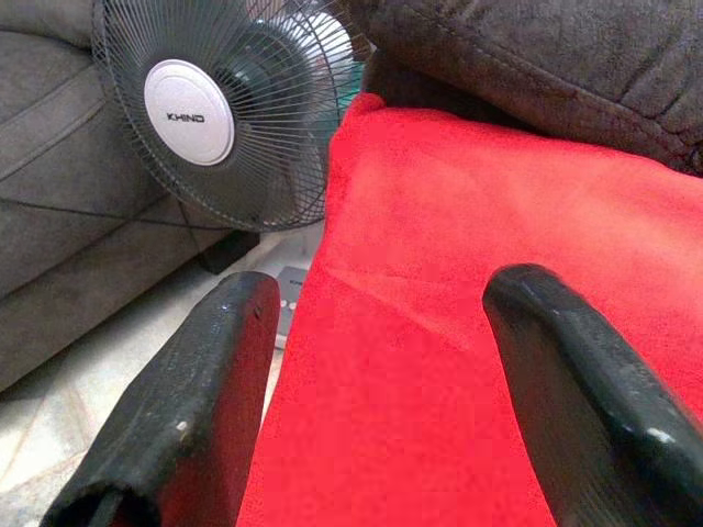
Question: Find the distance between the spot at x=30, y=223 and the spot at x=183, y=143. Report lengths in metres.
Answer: 0.230 m

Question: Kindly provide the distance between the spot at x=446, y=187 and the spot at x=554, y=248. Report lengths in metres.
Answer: 0.064 m

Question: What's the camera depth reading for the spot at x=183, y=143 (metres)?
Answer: 0.453 m

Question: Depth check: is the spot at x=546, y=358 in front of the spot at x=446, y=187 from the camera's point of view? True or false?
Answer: true

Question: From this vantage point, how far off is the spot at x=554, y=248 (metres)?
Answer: 0.196 m

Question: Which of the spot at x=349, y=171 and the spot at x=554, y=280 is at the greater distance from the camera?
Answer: the spot at x=349, y=171

